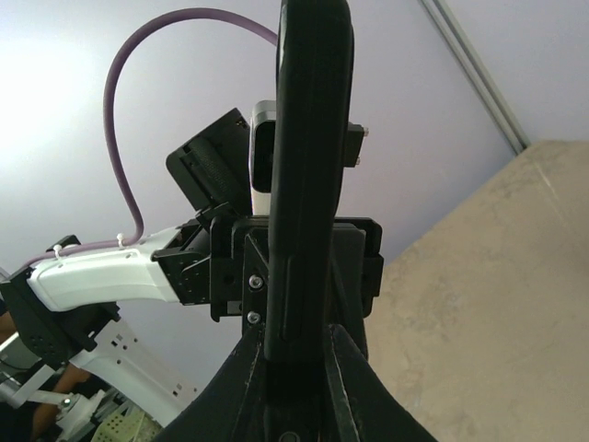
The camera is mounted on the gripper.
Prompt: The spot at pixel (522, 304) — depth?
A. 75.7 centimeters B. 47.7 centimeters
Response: B. 47.7 centimeters

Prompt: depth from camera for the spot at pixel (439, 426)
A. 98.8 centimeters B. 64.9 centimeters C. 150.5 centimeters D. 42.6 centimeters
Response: D. 42.6 centimeters

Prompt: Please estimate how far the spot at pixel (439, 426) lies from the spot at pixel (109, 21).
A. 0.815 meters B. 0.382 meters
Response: A. 0.815 meters

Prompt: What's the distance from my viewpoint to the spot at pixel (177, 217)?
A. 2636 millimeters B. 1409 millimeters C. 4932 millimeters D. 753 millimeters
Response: D. 753 millimeters

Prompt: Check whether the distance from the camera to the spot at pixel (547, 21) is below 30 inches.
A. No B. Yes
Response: B. Yes

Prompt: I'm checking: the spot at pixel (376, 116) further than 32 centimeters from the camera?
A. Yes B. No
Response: A. Yes

